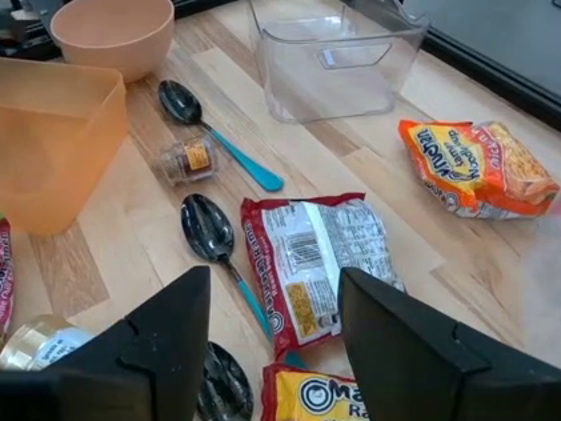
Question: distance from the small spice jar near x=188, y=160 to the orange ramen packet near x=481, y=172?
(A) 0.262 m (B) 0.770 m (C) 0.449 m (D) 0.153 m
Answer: A

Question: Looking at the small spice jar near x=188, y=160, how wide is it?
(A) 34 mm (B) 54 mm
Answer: B

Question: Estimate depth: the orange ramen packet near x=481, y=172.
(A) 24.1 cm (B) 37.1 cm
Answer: B

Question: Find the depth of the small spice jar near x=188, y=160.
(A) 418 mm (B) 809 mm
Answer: A

